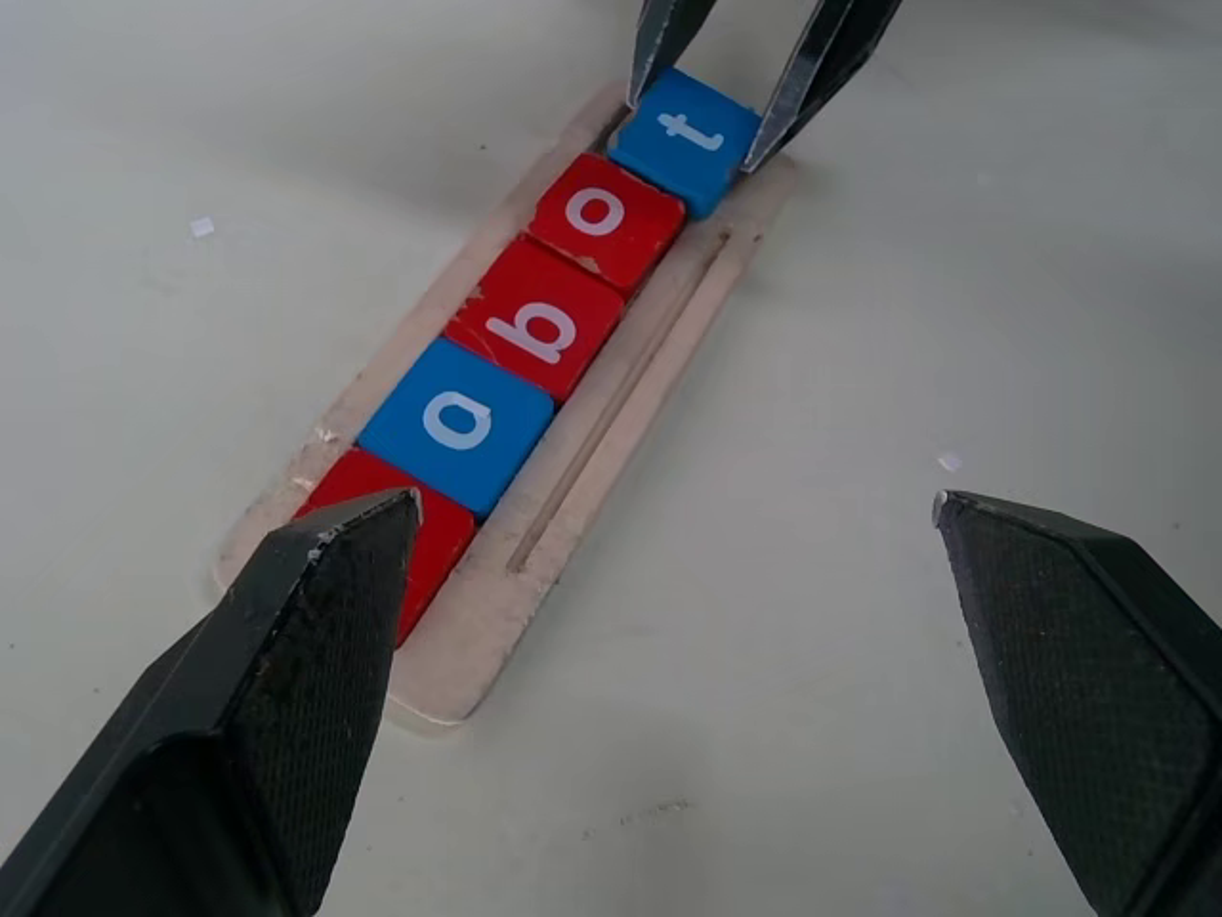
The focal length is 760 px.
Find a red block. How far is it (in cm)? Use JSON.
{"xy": [608, 220], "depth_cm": 18.0}
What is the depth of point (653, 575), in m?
0.15
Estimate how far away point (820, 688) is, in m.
0.15
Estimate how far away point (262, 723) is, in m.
0.06
